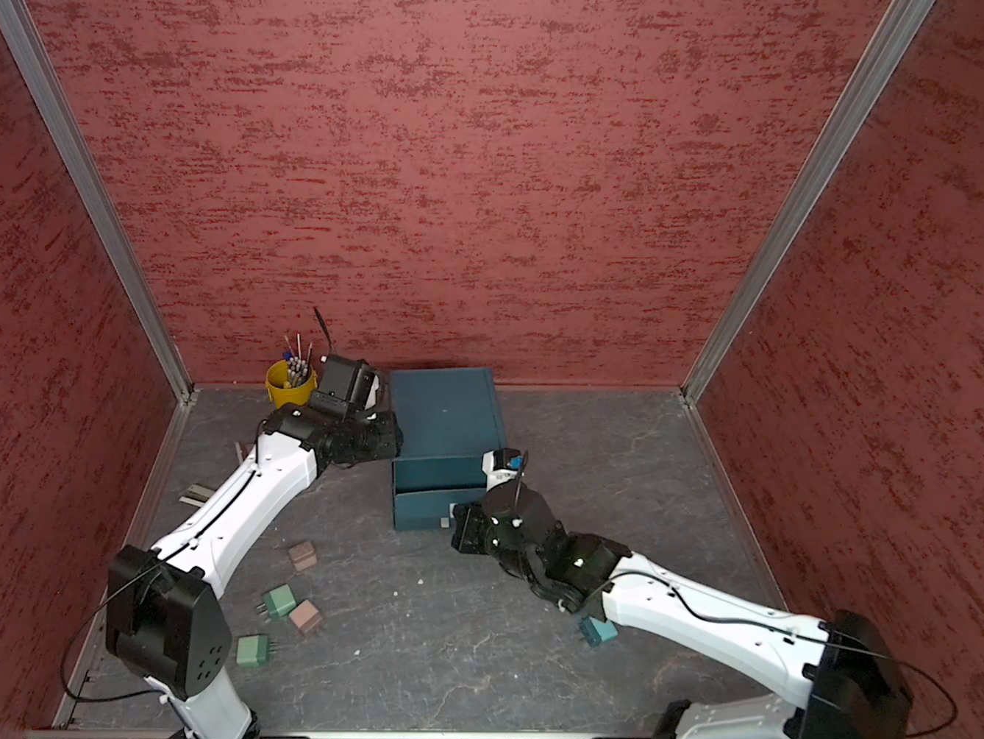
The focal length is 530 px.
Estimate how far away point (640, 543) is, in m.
0.991
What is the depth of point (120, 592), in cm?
43.4
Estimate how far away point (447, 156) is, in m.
0.863
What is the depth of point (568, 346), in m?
1.184
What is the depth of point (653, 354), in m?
1.202
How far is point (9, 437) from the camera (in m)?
0.737
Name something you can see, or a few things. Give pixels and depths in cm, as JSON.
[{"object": "pens in bucket", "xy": [296, 355], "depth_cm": 112.2}]
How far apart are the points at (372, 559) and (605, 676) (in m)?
0.427
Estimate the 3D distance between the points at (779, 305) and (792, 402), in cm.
18.8
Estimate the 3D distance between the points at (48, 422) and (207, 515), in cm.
49.2
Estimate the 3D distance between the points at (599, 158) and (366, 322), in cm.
52.4
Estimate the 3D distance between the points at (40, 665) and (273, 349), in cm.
70.3
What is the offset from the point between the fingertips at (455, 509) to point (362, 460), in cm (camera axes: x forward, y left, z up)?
-4.0, 13.7, 7.6
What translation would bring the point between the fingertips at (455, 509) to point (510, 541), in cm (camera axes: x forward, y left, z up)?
-20.0, -4.7, -0.9
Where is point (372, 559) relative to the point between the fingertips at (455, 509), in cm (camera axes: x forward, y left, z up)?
16.0, 13.8, -11.2
